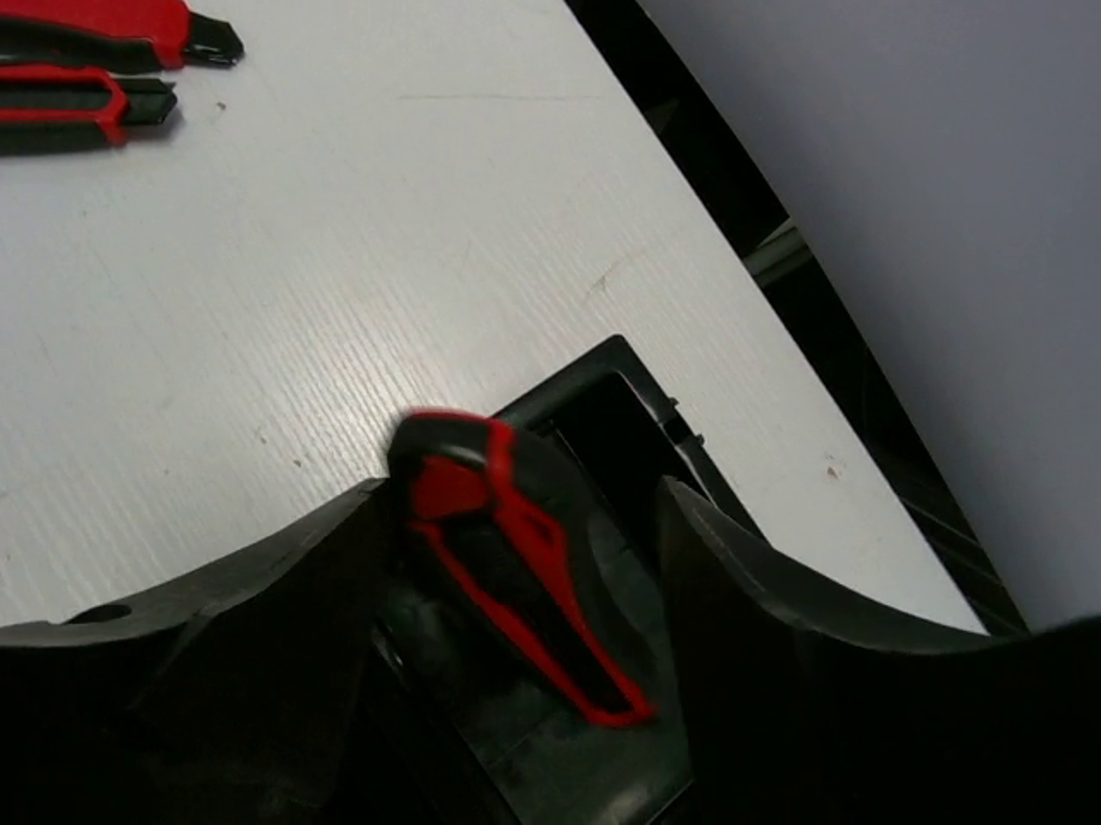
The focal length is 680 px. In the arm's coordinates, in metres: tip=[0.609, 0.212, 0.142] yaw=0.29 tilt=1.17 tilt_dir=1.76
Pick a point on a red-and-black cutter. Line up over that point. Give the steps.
Red-and-black cutter: pixel (499, 506)
Going straight down, the gripper lands at: (522, 497)
Gap right in the image ≈ -0.006 m
Gap up in the image ≈ -0.003 m
Image right, in the arm's axes = (cos(yaw), sin(yaw)) = (cos(0.29), sin(0.29)) = (0.958, 0.286)
Image up, in the arm's axes = (-sin(yaw), cos(yaw)) = (-0.286, 0.958)
Move = gap right × image right + gap up × image up = -0.006 × (0.958, 0.286) + (-0.003) × (-0.286, 0.958) = (-0.005, -0.005) m
Goal = tip + move = (0.609, 0.212) + (-0.005, -0.005) = (0.604, 0.207) m
Distance to move = √((-0.005)² + (-0.005)²) = 0.007 m
Lined up before the move (within 0.02 m)? 0.007 < 0.02, so yes
